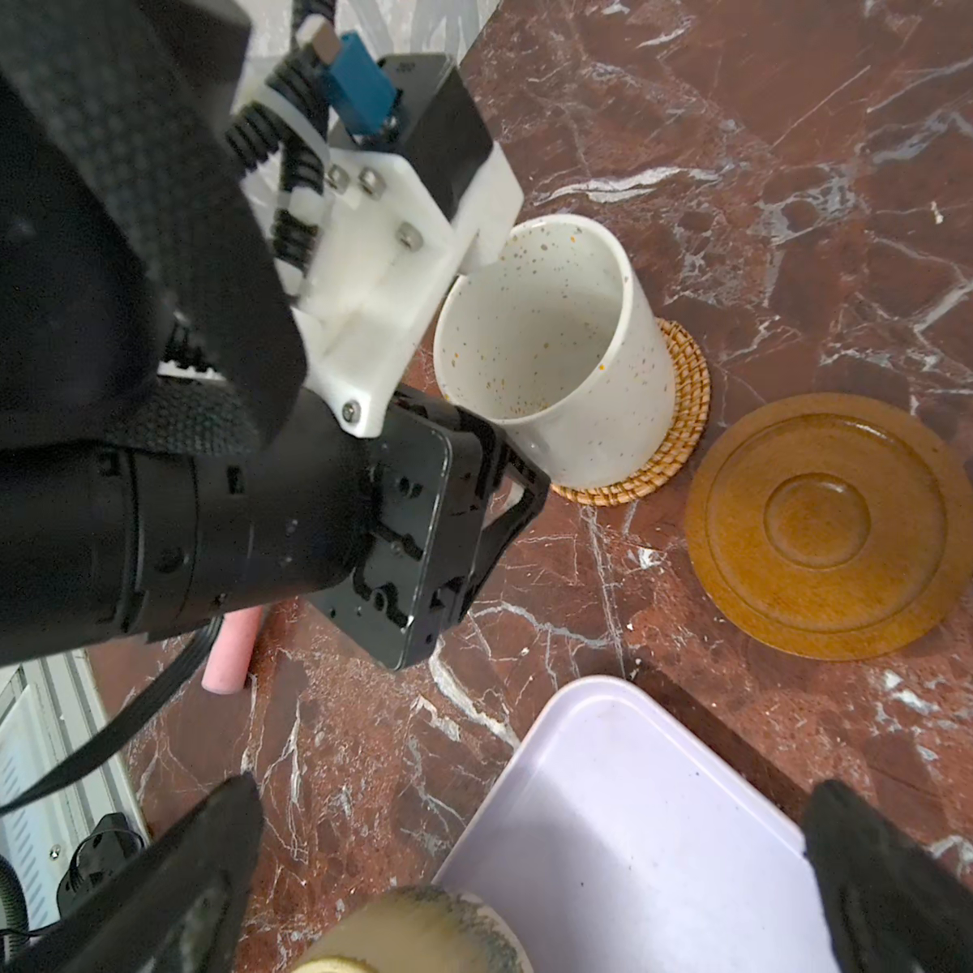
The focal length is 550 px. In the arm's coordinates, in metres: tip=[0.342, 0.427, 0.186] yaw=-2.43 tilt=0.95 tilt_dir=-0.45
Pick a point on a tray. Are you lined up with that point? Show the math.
Tray: pixel (651, 893)
Spot straight below the gripper: (704, 755)
Gap right in the picture ≈ -0.030 m
Gap up in the picture ≈ -0.050 m
Picture right, in the arm's axes = (cos(yaw), sin(yaw)) = (cos(-2.43), sin(-2.43)) = (-0.757, -0.653)
Picture up, in the arm's axes = (-sin(yaw), cos(yaw)) = (0.653, -0.757)
Move = gap right × picture right + gap up × picture up = -0.030 × (-0.757, -0.653) + (-0.050) × (0.653, -0.757) = (-0.010, 0.057) m
Goal = tip + move = (0.342, 0.427) + (-0.010, 0.057) = (0.332, 0.484) m
Length of the move = √((-0.010)² + 0.057²) = 0.058 m
Lined up (within 0.02 m)? 0.058 ≥ 0.02, so no
